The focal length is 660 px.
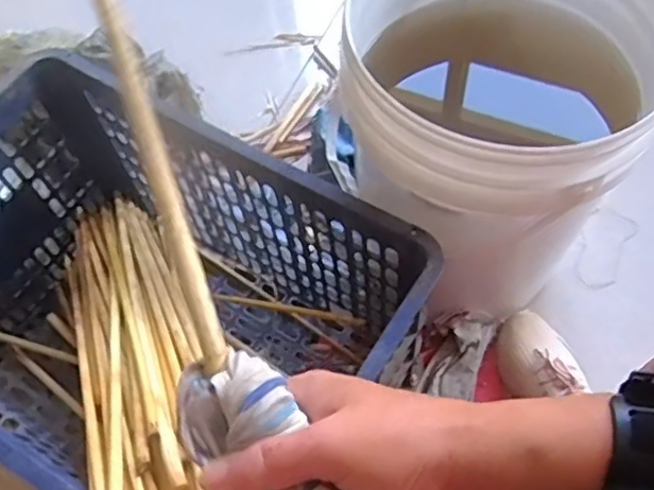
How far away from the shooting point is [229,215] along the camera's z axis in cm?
77.7

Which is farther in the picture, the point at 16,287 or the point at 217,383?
the point at 16,287

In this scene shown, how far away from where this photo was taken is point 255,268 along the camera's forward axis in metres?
0.861

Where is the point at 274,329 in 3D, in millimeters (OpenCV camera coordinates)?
(-65, 109, 835)

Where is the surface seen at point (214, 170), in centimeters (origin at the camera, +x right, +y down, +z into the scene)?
(-11.5, -7.5, 70.4)

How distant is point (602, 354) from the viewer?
81.3cm

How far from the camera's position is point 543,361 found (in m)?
0.741

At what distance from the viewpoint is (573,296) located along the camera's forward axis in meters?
0.860

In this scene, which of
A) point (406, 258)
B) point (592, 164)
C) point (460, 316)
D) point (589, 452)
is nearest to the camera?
point (589, 452)

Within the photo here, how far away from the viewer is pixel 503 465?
27.1 cm

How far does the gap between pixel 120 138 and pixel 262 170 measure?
235 millimetres

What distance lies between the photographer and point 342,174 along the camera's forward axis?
744mm

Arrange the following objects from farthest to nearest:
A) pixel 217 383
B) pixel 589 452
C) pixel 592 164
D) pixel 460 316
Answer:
pixel 460 316 → pixel 592 164 → pixel 217 383 → pixel 589 452

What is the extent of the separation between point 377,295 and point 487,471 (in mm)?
451

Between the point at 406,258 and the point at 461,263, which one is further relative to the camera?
the point at 461,263

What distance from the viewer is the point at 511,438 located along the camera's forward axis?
0.272 metres

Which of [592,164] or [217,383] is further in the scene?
[592,164]

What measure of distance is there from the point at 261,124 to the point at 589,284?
53.9 cm

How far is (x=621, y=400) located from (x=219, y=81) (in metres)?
0.989

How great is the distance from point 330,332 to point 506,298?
232mm

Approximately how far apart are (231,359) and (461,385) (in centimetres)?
52.4

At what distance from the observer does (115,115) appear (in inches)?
29.58

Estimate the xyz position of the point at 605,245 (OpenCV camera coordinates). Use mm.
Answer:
(385, 3, 895)
